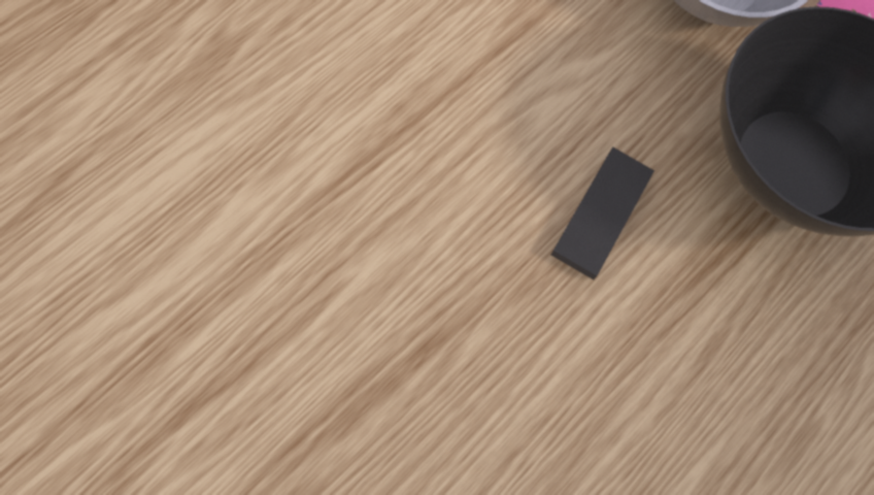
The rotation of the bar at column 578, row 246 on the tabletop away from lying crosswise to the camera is 60 deg.
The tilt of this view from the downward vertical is 23 deg.
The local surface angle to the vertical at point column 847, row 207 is 40 deg.
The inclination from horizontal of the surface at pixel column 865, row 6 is 22 deg.
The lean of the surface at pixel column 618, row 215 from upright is 90 deg.
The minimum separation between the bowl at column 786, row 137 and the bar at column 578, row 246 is 3.8 cm.
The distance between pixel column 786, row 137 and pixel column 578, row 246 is 14.5 cm.
